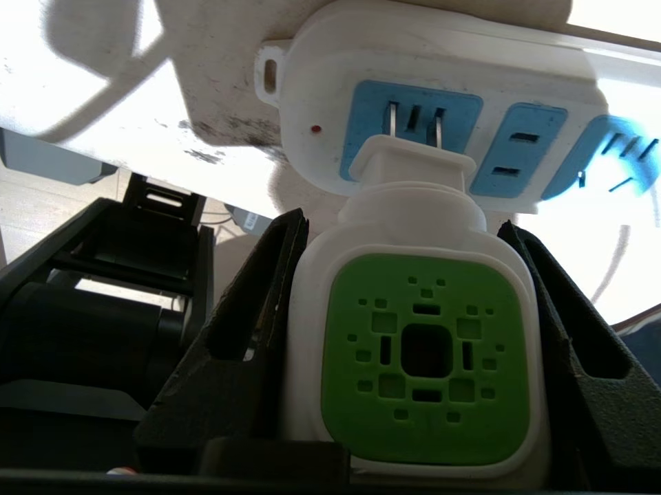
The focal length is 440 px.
So how far away from us is the point at 42,344 in this picture? Answer in metres.
Answer: Approx. 0.336 meters
Guess how far the point at 249,38 is from the lens. Answer in metres.
Answer: Approx. 0.132 meters
Pick the nearer of the point at 119,223 and the point at 569,49.
Answer: The point at 569,49
